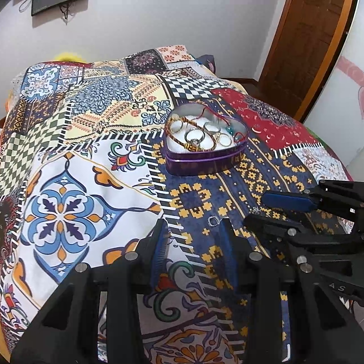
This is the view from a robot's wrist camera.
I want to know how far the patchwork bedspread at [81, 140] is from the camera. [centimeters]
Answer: 19.3 cm
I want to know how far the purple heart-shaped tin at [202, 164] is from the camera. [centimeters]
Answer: 17.3 cm
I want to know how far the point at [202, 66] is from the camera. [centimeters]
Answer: 57.7 cm
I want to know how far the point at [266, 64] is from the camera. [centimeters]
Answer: 151.7 cm
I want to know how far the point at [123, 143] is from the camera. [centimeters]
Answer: 20.2 cm
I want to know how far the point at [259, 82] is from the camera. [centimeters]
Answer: 173.9 cm
